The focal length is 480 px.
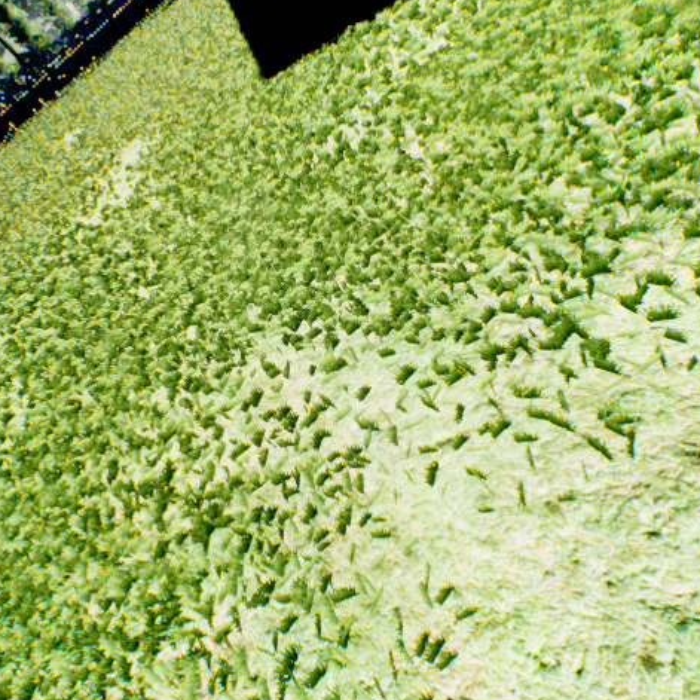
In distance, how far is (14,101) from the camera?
60.3ft

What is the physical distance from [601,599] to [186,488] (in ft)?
6.47

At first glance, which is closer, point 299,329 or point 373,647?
point 373,647

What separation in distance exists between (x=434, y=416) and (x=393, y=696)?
1042 millimetres

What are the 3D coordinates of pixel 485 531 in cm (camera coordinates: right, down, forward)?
(50, 67, 194)

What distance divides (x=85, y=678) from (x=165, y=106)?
28.2ft

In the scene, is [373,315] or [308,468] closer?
[308,468]

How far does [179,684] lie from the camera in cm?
215

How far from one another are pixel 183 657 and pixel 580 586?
64.6 inches

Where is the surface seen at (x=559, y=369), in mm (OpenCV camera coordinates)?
(861, 67, 2109)

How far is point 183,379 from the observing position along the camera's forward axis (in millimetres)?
3187

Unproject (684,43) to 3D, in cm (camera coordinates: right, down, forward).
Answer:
(190, -176, 278)

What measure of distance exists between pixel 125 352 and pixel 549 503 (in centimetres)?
324

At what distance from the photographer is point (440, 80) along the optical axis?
3.80m

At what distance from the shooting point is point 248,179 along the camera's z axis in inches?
180

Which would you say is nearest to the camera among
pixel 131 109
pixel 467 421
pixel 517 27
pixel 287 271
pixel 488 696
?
pixel 488 696

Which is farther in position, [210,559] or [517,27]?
[517,27]

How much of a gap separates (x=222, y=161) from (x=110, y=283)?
1875mm

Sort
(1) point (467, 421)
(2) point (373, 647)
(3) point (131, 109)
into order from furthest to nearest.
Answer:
(3) point (131, 109)
(1) point (467, 421)
(2) point (373, 647)

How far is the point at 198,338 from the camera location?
3.50 metres

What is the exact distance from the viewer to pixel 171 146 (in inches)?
257

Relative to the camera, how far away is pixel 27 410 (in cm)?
406

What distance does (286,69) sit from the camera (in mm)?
6045
